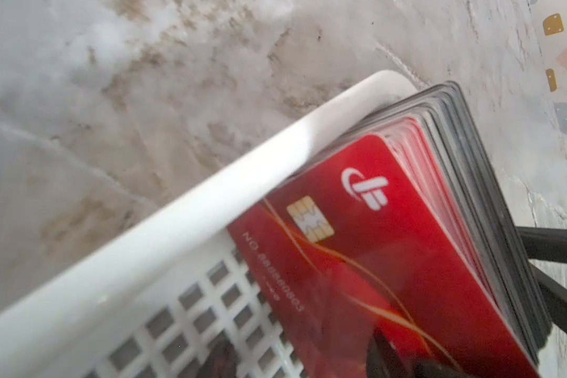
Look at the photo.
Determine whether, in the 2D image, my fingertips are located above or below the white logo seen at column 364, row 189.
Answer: below
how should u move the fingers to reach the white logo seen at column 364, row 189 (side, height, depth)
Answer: right: 0.5 inches, up: 1.9 inches, forward: 0.0 inches
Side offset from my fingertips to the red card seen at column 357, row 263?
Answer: right: 0.5 inches
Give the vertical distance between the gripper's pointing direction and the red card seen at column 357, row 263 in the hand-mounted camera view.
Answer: up: 1.2 inches
